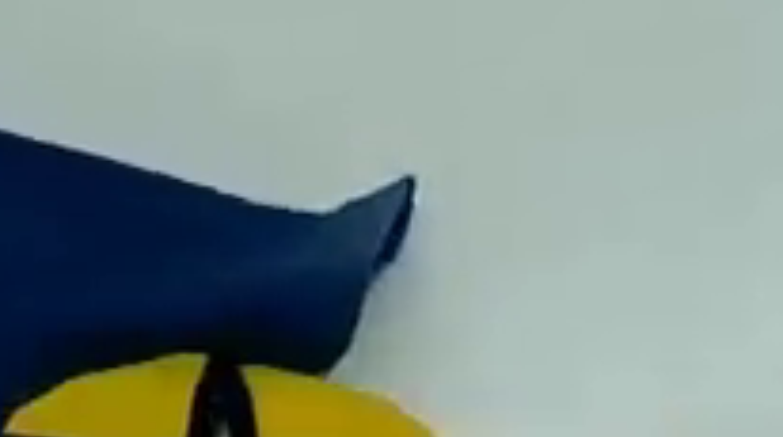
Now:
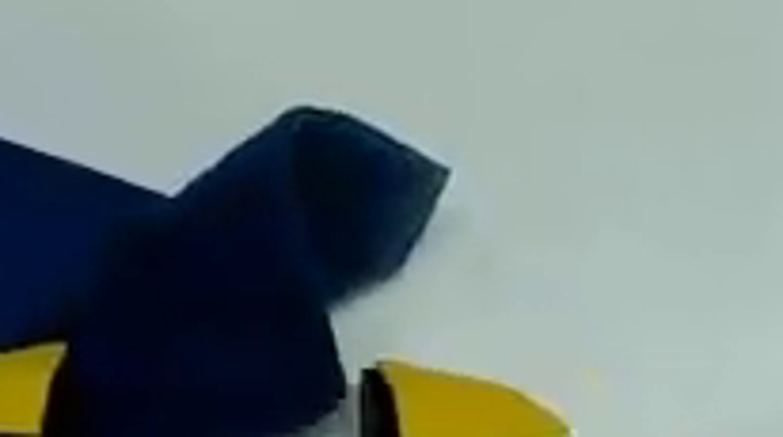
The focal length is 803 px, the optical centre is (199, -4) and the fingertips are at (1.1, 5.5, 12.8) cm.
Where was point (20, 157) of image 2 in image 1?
[82, 163]
